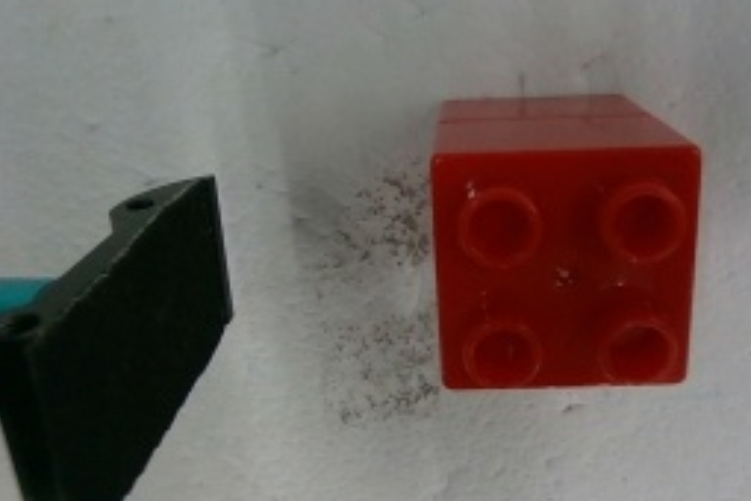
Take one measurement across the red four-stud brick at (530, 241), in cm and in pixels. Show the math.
True span ≈ 3.0 cm
Edges: (434, 241), (693, 241)
Apparent span = 693 − 434 = 259 px
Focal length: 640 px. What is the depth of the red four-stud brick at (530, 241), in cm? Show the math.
Depth = focal length × true span / apparent span = 640 × 3.0 / 259 = 7.4 cm
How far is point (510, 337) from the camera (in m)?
0.077
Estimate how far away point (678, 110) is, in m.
0.111
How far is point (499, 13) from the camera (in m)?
0.107
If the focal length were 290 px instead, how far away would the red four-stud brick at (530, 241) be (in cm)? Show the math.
Depth = focal length × true span / apparent span = 290 × 3.0 / 259 = 3.4 cm
